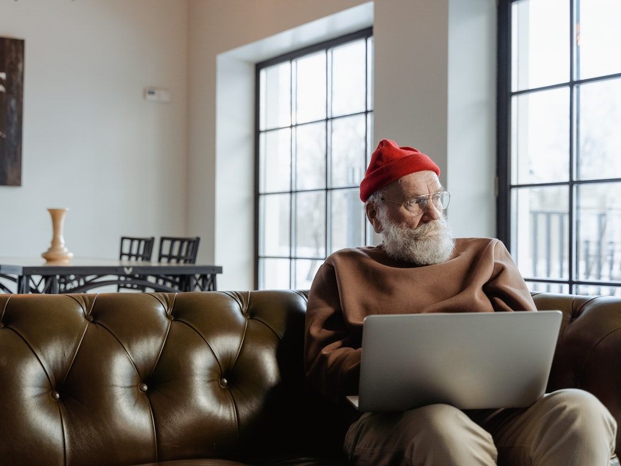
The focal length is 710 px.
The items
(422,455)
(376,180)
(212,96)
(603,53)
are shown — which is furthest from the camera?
(212,96)

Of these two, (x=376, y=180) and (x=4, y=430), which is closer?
(x=4, y=430)

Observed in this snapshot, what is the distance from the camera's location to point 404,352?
4.73 feet

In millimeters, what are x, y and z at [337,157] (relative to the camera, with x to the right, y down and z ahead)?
(200, -550, 5199)

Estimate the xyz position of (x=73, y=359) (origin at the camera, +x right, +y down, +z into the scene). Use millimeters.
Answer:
(-558, 298, 1677)

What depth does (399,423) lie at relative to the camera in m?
1.57

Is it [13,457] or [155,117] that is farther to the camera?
[155,117]

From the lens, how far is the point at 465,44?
3.89m

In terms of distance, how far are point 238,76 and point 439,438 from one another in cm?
499

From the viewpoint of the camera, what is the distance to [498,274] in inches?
75.2

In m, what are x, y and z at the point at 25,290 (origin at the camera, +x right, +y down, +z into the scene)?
(-1.52, 0.31, 3.81)

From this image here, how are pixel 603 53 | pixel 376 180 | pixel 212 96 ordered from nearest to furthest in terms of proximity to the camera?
pixel 376 180
pixel 603 53
pixel 212 96

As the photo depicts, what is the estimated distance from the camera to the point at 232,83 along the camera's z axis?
19.7 feet

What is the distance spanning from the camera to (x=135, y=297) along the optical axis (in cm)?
184

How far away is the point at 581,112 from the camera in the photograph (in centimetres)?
353

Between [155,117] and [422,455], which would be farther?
[155,117]

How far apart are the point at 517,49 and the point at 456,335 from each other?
2886mm

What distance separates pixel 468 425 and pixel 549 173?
249cm

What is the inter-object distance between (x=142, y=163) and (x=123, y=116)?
17.1 inches

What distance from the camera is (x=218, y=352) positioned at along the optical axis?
184 cm

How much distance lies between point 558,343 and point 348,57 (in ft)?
11.9

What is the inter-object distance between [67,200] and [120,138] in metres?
0.69

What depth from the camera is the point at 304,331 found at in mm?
1972
